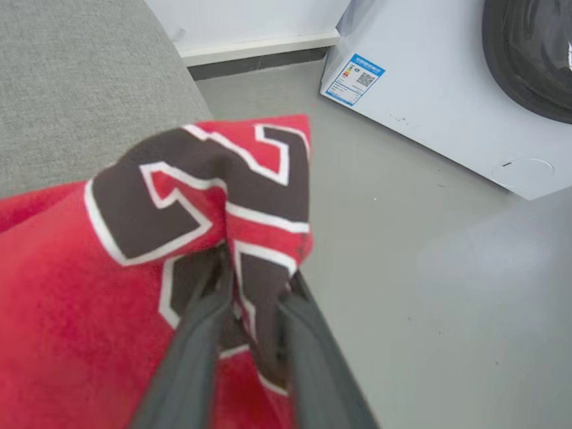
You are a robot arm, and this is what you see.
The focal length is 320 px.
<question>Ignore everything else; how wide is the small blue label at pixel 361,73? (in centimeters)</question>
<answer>7.8 cm</answer>
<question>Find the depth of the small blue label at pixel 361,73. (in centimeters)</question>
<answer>73.0 cm</answer>
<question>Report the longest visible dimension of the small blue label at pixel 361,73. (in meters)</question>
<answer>0.114 m</answer>
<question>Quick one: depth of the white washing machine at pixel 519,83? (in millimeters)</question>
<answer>569 mm</answer>
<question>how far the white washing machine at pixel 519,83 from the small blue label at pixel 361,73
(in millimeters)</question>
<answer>301 mm</answer>
